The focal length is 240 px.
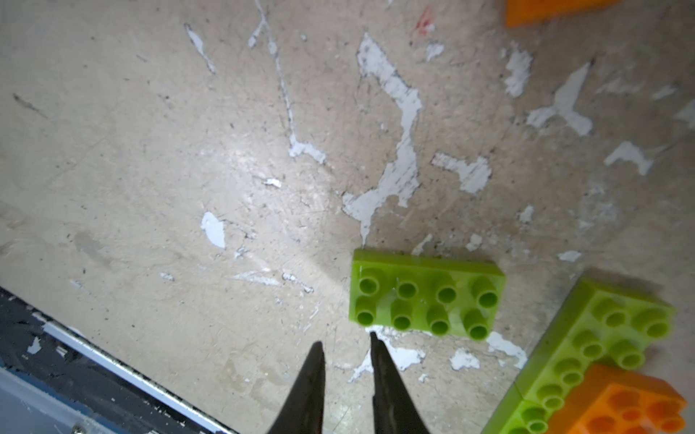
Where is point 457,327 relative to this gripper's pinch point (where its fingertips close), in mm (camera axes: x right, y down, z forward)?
(50, -3, 16)

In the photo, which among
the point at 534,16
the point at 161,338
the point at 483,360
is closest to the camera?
the point at 534,16

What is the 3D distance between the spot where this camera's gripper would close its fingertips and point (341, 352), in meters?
0.046

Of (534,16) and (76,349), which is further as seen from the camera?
(76,349)

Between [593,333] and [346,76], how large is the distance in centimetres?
14.1

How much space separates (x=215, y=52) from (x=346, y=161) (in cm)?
6.2

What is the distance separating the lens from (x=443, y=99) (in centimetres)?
8.8

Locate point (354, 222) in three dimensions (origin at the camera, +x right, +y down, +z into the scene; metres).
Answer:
(0.004, 0.002, 0.109)

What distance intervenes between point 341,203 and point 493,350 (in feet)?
0.343

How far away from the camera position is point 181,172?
11.0cm

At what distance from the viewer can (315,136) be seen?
98 millimetres

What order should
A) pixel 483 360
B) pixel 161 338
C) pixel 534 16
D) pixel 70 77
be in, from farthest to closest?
pixel 161 338 > pixel 483 360 > pixel 70 77 > pixel 534 16

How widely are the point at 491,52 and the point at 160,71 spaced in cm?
12.3

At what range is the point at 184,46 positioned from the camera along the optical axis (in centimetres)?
9.2

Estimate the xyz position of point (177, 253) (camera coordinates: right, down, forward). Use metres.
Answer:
(-0.087, 0.018, 0.126)

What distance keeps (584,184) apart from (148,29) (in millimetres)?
173

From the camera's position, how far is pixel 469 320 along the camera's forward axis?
0.105 m

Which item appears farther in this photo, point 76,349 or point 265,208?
point 76,349

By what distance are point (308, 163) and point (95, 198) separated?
0.361 feet

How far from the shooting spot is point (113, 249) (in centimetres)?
13.0

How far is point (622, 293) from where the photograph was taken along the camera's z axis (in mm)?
98

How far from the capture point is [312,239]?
114mm

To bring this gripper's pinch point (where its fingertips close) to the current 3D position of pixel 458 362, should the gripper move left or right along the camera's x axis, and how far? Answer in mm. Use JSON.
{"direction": "right", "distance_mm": 59}

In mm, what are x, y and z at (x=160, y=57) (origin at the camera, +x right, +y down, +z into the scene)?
(-71, -57, 94)

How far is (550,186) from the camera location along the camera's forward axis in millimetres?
94

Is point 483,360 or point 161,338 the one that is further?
point 161,338

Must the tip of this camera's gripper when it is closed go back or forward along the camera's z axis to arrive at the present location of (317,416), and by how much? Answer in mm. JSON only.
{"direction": "back", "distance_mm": 19}
